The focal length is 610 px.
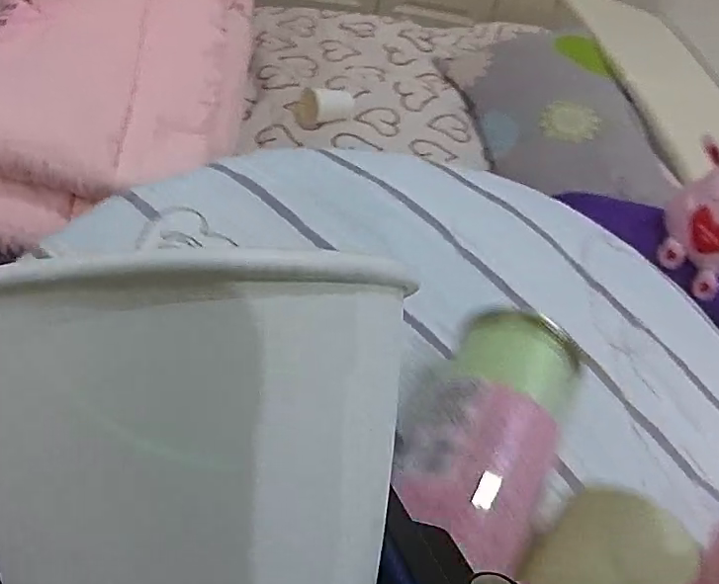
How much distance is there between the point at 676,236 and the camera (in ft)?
2.16

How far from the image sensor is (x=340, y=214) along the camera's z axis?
37.4 cm

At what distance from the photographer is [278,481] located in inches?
2.67

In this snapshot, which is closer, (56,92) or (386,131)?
(56,92)

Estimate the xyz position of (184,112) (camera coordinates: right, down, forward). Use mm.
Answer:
(-222, -240, 759)

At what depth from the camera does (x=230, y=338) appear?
0.216 feet

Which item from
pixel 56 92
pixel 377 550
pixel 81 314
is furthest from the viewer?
pixel 56 92

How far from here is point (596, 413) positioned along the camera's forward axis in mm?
333

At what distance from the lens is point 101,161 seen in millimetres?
656

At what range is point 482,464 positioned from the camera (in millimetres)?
228

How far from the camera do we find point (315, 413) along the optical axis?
71mm

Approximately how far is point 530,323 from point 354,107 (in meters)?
0.98

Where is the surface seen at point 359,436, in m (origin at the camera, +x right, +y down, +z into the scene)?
(0.000, 0.018, 0.076)

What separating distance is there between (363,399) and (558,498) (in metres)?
0.26

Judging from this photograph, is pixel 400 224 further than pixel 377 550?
Yes

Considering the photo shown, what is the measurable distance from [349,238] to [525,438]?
17.1cm

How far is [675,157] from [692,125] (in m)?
0.19

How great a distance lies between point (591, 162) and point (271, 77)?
0.63 m

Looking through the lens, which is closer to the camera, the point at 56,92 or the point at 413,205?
the point at 413,205

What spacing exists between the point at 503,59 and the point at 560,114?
0.22 metres

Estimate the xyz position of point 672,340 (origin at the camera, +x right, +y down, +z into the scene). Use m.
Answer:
(0.220, 0.030, 0.382)

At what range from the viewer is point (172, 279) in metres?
0.06

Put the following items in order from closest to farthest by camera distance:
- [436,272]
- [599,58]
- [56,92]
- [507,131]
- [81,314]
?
[81,314] < [436,272] < [56,92] < [507,131] < [599,58]
